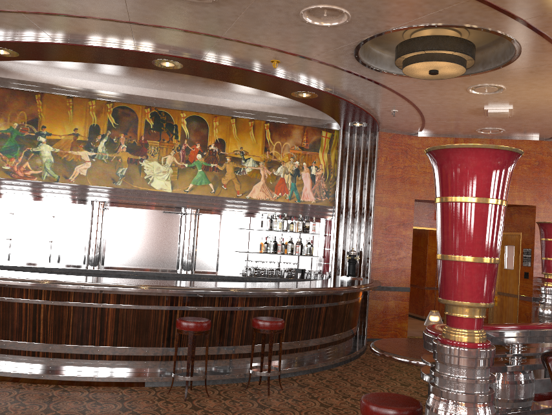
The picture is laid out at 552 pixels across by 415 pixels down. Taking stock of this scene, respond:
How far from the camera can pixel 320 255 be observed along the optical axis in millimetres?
9927

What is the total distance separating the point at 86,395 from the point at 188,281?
1666mm

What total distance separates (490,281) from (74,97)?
7880 millimetres

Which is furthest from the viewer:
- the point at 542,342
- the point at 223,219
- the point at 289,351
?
the point at 223,219

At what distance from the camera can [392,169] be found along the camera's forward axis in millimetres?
9823

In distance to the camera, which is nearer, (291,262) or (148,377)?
(148,377)

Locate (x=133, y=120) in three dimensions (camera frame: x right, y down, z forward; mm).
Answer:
(-2223, -1352, 8990)

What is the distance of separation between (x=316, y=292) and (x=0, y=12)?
14.6 feet

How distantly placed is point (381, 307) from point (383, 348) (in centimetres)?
616

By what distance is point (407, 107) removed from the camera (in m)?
8.14

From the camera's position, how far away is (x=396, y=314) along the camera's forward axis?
975cm

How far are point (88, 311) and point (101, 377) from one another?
2.23 feet

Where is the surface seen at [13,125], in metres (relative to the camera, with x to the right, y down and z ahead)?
(-3.87, -1.21, 8.53)

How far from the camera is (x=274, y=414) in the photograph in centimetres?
530

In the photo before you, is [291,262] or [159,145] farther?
[291,262]

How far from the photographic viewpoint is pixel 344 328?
7.99 m

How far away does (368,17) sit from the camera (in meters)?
5.01

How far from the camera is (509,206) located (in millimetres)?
9986

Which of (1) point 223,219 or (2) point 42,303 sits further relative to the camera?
(1) point 223,219

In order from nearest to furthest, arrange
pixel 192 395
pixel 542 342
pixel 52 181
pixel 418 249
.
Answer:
1. pixel 542 342
2. pixel 192 395
3. pixel 52 181
4. pixel 418 249

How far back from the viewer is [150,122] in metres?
9.06

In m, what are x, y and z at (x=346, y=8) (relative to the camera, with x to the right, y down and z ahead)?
(0.60, -1.69, 4.85)

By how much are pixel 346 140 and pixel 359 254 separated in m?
1.98
